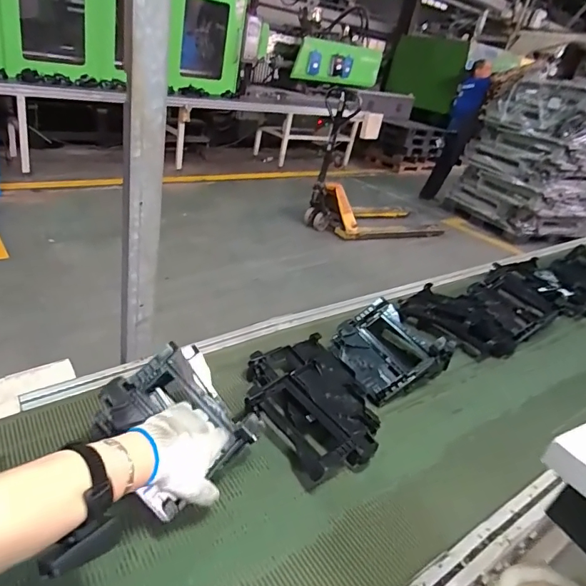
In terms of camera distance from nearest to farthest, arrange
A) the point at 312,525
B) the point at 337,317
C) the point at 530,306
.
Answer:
the point at 312,525, the point at 337,317, the point at 530,306

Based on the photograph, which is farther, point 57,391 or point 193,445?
point 57,391

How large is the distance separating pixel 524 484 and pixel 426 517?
20.5 centimetres

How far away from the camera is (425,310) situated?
1.091m

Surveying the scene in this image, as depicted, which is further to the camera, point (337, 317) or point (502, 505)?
point (337, 317)

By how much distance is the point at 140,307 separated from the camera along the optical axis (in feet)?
2.563

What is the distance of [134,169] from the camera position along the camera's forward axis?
2.139 feet

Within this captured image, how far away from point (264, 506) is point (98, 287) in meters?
1.932

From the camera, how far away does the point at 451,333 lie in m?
1.072

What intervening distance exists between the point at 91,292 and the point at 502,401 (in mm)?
1986

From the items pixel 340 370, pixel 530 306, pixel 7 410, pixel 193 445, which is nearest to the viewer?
pixel 193 445

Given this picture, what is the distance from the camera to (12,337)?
200.2cm

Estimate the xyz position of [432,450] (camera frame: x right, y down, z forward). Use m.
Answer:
(0.229, 0.263, 0.788)

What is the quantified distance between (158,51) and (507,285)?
3.525 feet

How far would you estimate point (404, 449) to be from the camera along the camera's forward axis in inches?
30.37

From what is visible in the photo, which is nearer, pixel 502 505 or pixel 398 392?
pixel 502 505

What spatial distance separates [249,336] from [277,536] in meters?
0.440

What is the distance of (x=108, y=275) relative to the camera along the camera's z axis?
2.299 metres

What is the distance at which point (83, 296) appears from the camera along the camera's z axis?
87.40 inches

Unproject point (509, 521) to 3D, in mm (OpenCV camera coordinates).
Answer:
(311, 333, 704)

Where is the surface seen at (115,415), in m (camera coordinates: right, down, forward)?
(-0.235, 0.160, 0.561)

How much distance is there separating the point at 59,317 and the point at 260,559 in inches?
77.22

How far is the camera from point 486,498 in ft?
2.393
